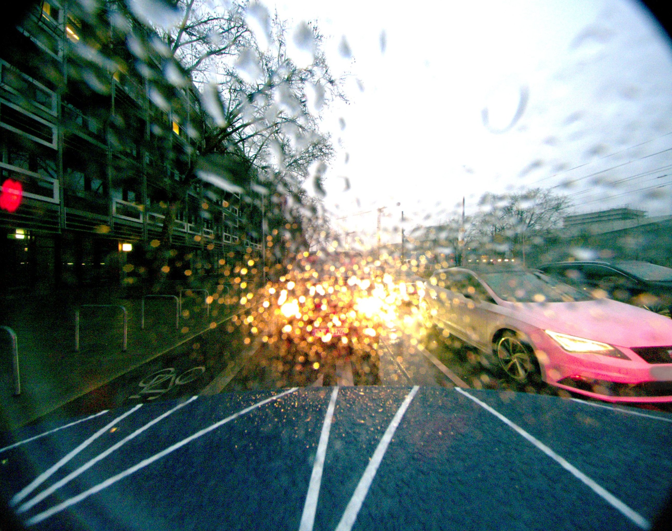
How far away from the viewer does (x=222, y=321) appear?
7.41 metres

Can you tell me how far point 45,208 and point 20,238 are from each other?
5334 mm

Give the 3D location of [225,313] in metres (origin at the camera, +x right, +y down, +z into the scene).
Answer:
(-4.05, 1.65, 8.55)

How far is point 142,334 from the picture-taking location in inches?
231

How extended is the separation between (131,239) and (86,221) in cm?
252

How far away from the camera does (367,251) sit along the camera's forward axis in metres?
64.2

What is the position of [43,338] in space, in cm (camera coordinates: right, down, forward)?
(-691, 164, 554)

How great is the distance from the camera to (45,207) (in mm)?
10503

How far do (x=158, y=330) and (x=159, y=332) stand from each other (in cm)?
37

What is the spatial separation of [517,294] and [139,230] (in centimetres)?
2057

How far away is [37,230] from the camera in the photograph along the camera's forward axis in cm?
1106

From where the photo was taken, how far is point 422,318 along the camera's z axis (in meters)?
5.55

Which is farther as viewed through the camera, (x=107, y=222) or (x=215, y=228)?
(x=215, y=228)

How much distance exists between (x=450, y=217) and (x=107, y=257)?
74250mm

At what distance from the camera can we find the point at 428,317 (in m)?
5.29

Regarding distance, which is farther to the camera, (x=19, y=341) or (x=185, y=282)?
(x=185, y=282)

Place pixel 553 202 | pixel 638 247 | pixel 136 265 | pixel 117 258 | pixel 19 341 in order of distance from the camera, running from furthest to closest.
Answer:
pixel 553 202
pixel 638 247
pixel 136 265
pixel 117 258
pixel 19 341

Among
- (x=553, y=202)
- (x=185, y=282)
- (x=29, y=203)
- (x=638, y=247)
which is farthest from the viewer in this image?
(x=553, y=202)

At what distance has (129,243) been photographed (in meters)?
17.7

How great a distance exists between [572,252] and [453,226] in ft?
103

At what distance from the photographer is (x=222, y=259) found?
3081cm

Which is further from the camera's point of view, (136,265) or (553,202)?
(553,202)

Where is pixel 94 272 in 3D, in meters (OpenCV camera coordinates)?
(-20.10, 0.38, 19.50)
